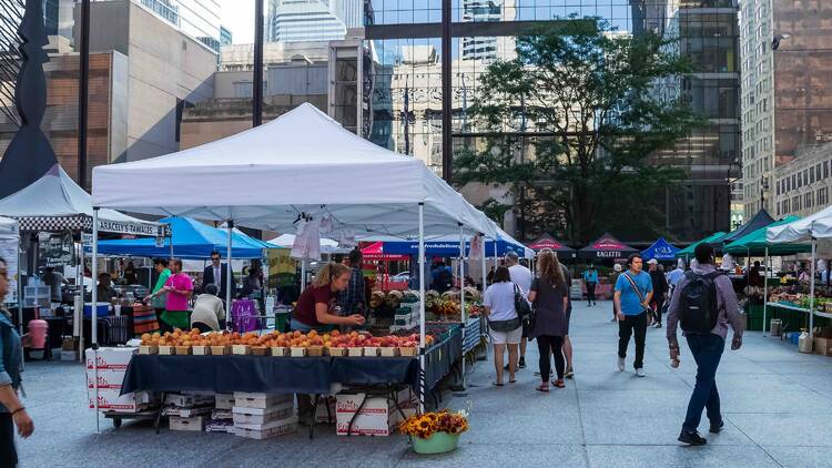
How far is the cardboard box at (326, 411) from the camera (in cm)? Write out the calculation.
Edge pixels: (325, 397), (325, 423)
True span ≈ 27.3 cm
Span in the image = 423 - 397 = 26 px
Focal length ≈ 830 px
Distance = focal length × true span / span in the image = 830 × 27.3 / 26 = 871.5 cm
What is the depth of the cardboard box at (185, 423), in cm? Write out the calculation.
Edge pixels: (168, 423), (205, 423)
True span ≈ 37.8 cm
Span in the image = 205 - 168 = 37 px
Distance = focal length × true span / span in the image = 830 × 37.8 / 37 = 847.9 cm
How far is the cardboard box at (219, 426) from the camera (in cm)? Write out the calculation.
Edge pixels: (206, 426), (233, 427)
True span ≈ 28.0 cm
Span in the image = √((233 - 206)² + (427 - 426)²) = 27 px
Distance = focal length × true span / span in the image = 830 × 28.0 / 27 = 860.7 cm
